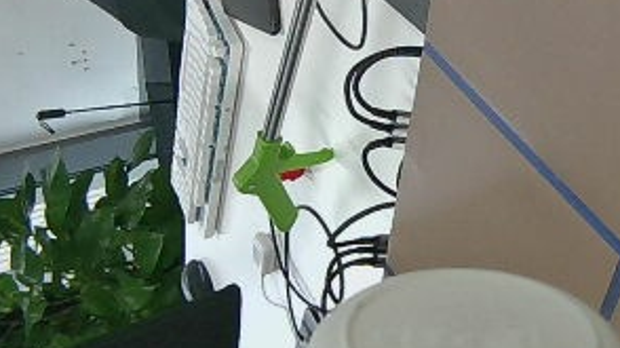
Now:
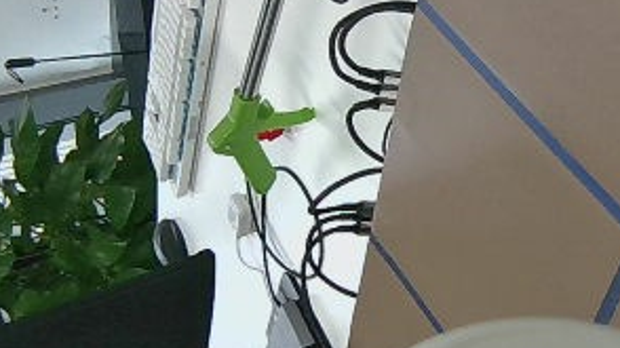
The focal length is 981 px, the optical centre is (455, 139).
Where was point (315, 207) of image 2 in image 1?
[334, 241]
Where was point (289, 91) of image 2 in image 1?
[309, 133]
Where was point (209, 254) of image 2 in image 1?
[235, 288]
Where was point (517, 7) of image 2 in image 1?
[512, 49]
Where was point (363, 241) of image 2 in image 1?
[379, 273]
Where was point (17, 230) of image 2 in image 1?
[49, 277]
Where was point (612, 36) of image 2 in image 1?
[595, 74]
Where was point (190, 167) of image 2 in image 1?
[217, 209]
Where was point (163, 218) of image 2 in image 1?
[191, 259]
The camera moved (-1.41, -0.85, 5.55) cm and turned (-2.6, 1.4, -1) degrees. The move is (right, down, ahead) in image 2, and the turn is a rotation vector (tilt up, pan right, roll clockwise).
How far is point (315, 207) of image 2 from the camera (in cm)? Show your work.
In image 1: (334, 241)
Lens distortion: small
Without the rotation = (334, 241) rotated by (2.6, -1.4, 1) degrees = (309, 194)
Disparity in y = 194 - 207 = -13 px
Pixels from centre = 194 - 139 = 55 px
Depth = (focal length * move down - pixels from centre * move ahead) / disparity = (981 * (-0.85) - 55 * 5.55) / (-13) = (-833.85 - 305.25) / (-13) = -1139.1 / (-13) = 87.6 cm
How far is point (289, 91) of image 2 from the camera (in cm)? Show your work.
In image 1: (309, 133)
Lens distortion: small
Without the rotation = (309, 133) rotated by (2.6, -1.4, 1) degrees = (285, 86)
Disparity in y = 86 - 91 = -5 px, too small to triangulate
Depth by eye ~ 107.8 cm
